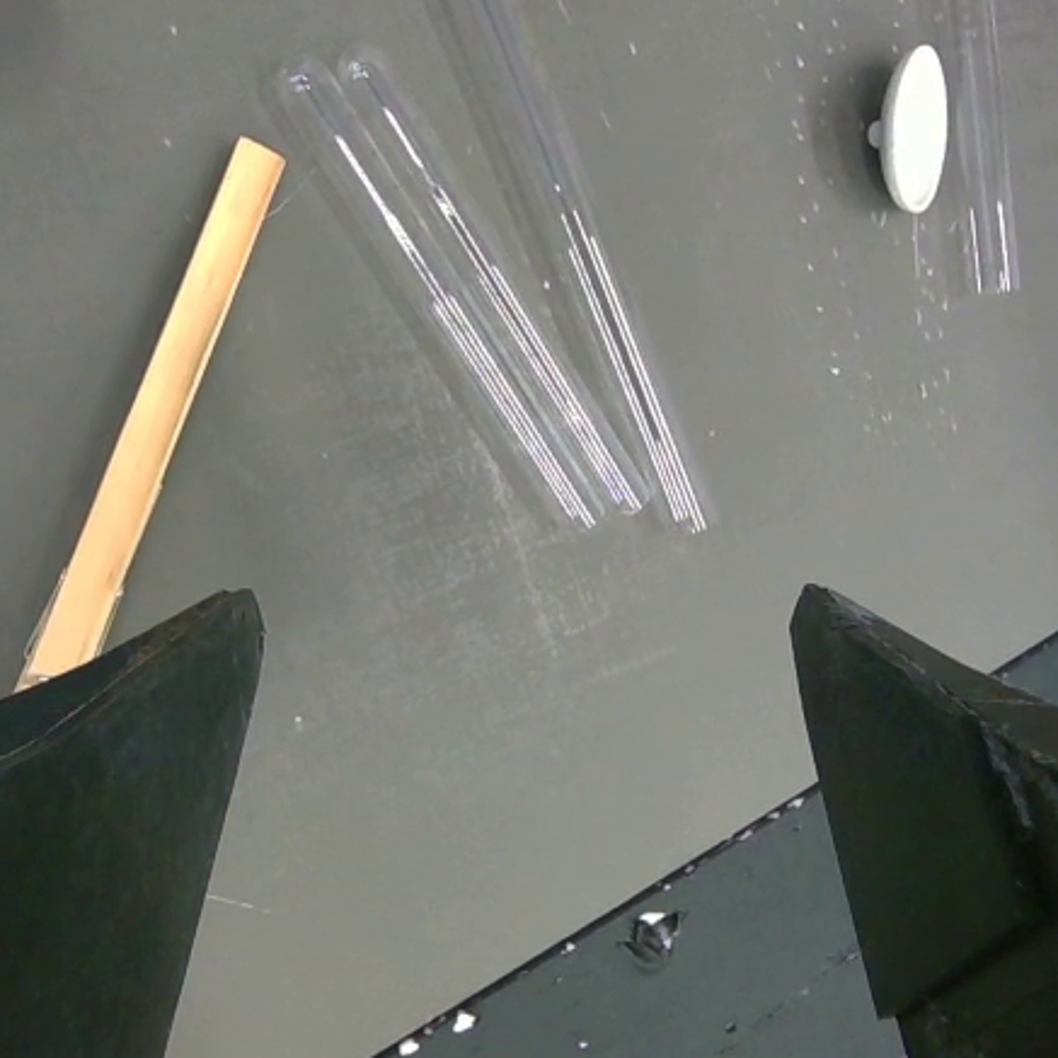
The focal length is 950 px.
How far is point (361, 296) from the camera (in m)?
0.26
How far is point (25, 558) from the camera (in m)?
0.23
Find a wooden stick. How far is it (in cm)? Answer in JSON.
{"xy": [81, 611], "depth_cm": 21.9}
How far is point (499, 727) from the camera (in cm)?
28.1
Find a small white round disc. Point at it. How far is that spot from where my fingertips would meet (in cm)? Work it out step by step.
Where the fingertips would meet: pixel (521, 615), depth: about 14.9 cm
Small white round disc: pixel (916, 122), depth: about 31.2 cm
Forward = object depth - fingertip depth = 31.2 - 14.9 = 16.3 cm
Right of the fingertips: about 13.2 cm
Down from the fingertips: about -14.3 cm
Total distance = sqrt(forward^2 + right^2 + down^2) = sqrt(16.3^2 + 13.2^2 + (-14.3)^2) = 25.4 cm
